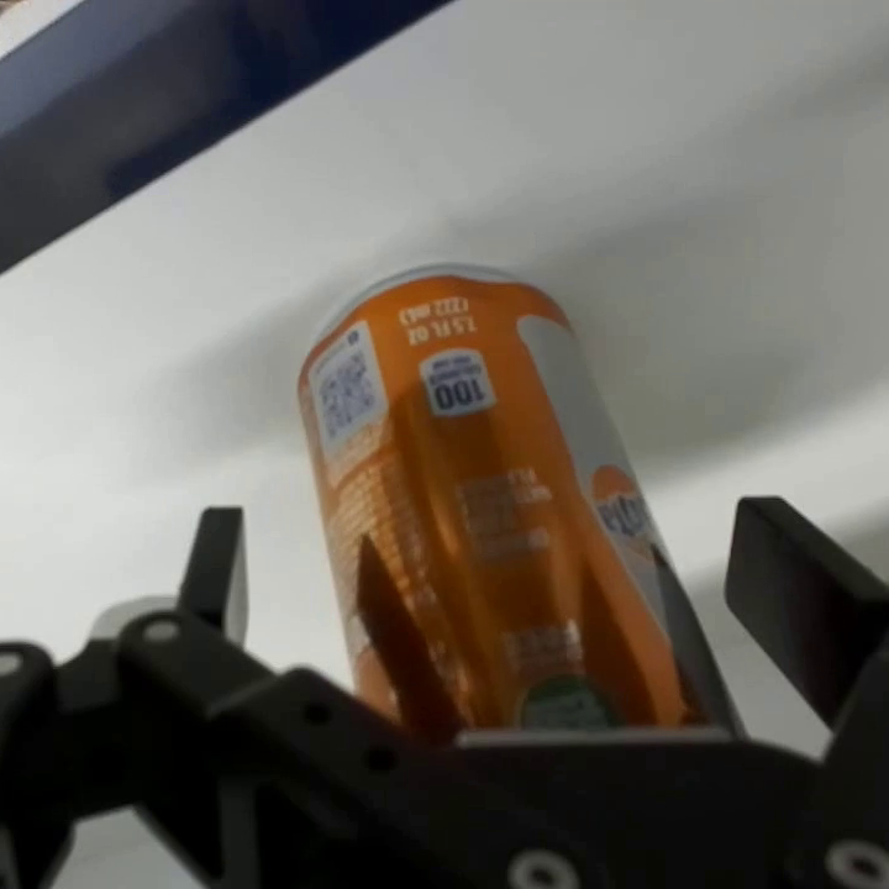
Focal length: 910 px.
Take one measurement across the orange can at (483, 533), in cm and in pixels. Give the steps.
Physical span ≈ 5.4 cm
Edge pixels: (337, 594), (629, 474)
Span in the image = √((629 − 337)² + (594 − 474)²) = 316 px
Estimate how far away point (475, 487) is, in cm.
14.2
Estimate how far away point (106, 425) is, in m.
0.186
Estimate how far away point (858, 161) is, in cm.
16.7
